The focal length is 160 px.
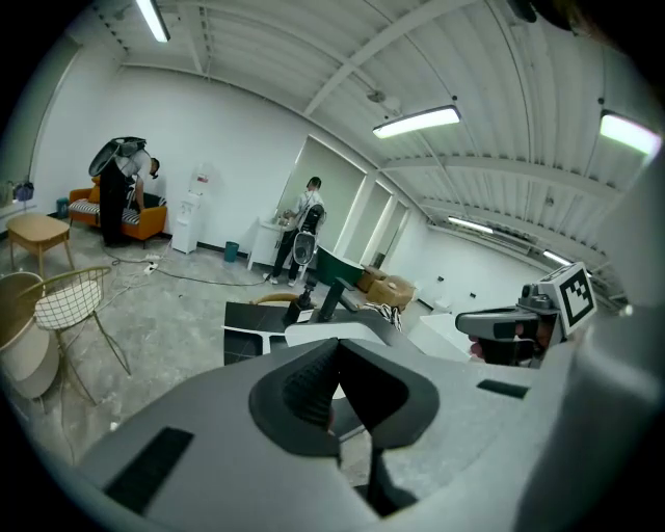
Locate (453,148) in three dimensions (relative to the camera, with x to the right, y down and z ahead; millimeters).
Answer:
(1654, -1608, 1577)

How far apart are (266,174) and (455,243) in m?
5.021

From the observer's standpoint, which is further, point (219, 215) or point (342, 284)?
point (219, 215)

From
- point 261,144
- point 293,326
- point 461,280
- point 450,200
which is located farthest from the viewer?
point 461,280

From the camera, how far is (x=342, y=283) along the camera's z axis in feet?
2.008

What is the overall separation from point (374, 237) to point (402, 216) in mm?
1213

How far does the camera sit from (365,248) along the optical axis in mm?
3968

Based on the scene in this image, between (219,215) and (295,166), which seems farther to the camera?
(295,166)

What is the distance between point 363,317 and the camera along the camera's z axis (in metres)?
0.797

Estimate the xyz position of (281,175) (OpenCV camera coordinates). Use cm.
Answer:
(-91.5, -148.3, 236.4)

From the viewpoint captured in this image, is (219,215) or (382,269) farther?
(382,269)

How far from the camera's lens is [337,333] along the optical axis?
594 millimetres

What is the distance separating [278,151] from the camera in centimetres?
217.4

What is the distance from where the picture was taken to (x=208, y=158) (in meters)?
1.678

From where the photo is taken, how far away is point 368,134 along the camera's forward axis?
2.228 m

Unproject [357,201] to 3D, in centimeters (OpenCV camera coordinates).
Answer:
(49.7, -135.4, 327.5)

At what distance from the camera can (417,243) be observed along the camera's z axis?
15.509 feet

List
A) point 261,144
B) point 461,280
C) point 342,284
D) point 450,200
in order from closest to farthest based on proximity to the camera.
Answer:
point 342,284, point 261,144, point 450,200, point 461,280

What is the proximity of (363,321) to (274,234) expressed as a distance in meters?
1.960

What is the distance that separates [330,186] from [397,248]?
2601 millimetres

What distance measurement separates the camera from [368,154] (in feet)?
8.755

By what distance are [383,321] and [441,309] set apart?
12.482 ft

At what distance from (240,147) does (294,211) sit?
1425 millimetres
